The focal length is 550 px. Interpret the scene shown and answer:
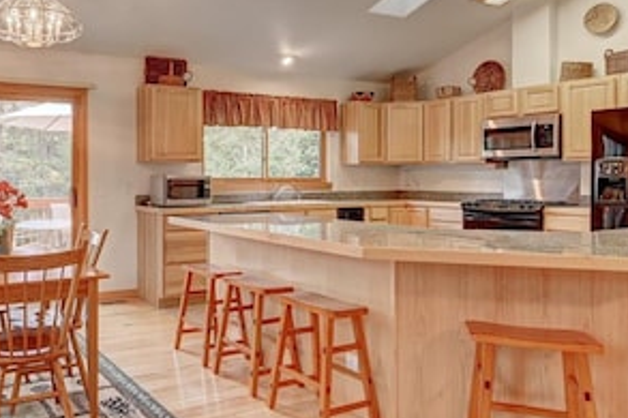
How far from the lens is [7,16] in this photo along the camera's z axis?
2.43 meters

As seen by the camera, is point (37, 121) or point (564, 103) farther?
point (564, 103)

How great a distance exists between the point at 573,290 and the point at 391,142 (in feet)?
13.3

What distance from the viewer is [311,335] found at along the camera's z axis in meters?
3.29

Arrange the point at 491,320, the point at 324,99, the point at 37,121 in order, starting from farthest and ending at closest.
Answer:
the point at 324,99 > the point at 37,121 > the point at 491,320

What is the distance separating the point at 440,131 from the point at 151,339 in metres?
3.88

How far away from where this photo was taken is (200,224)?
3.39m

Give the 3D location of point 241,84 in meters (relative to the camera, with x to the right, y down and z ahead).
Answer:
(-0.80, -1.32, 5.77)

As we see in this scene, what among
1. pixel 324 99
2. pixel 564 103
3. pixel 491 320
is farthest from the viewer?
pixel 324 99

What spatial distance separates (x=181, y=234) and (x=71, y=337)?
2.43 meters

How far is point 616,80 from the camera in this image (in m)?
5.13

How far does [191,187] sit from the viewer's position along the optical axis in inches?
202

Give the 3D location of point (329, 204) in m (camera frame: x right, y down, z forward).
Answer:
(0.08, -0.06, 6.03)

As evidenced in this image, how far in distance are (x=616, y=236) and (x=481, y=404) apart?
1194 millimetres

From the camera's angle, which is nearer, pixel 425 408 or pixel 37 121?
pixel 425 408

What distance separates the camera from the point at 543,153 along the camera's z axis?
18.0 ft

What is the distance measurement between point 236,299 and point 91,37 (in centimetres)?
264

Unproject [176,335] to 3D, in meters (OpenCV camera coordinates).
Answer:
(-0.98, 0.88, 3.81)

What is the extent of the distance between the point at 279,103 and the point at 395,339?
3.71m

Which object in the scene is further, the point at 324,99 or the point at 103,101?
the point at 324,99

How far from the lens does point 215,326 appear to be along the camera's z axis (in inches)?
145

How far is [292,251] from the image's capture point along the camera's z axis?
11.0ft

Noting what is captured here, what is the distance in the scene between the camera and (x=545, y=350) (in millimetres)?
2599
